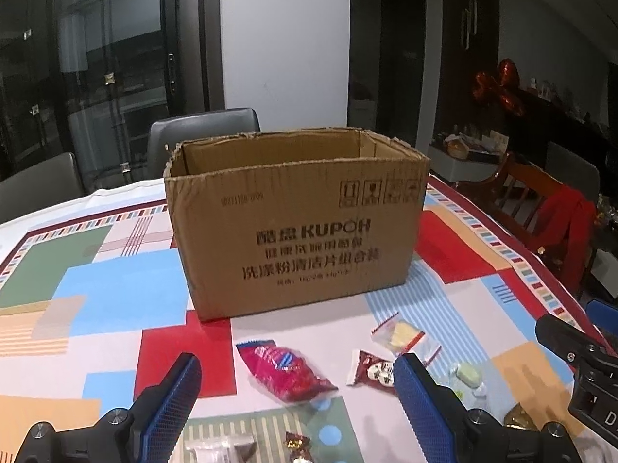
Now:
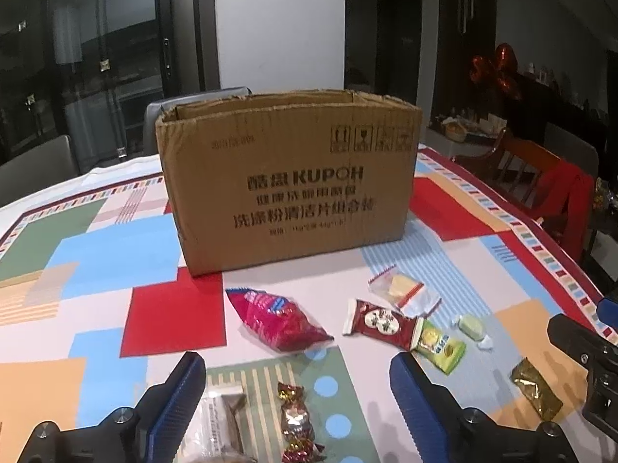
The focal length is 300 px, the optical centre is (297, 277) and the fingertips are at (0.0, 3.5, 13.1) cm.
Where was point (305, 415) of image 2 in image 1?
out of view
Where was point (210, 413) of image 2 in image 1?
out of view
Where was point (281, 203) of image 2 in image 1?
[289, 256]
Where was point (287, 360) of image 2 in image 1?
[294, 410]
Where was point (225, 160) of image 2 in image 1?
[234, 216]
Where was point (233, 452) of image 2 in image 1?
out of view
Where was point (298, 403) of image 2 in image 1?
[305, 453]
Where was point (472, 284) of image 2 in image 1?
[471, 329]
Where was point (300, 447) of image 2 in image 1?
out of view
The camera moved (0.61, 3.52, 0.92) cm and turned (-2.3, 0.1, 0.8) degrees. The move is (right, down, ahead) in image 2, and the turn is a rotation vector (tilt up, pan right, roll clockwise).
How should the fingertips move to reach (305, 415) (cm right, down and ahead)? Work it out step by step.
In image 1: out of view, so can't triangulate
Depth ≈ 16.9 cm
Right of the camera ≈ 0.5 cm
Down from the camera ≈ 8.4 cm
Offset = (right, down, depth) - fingertips = (0.5, 8.4, 16.9) - (0.0, 3.5, 13.1) = (0.5, 4.9, 3.8) cm
Between the fingers? no
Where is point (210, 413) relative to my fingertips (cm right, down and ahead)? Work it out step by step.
In image 1: out of view, so can't triangulate
Depth ≈ 16.1 cm
Right of the camera ≈ -5.2 cm
Down from the camera ≈ 8.1 cm
Offset = (right, down, depth) - fingertips = (-5.2, 8.1, 16.1) - (0.0, 3.5, 13.1) = (-5.2, 4.6, 3.0) cm
Between the fingers? no
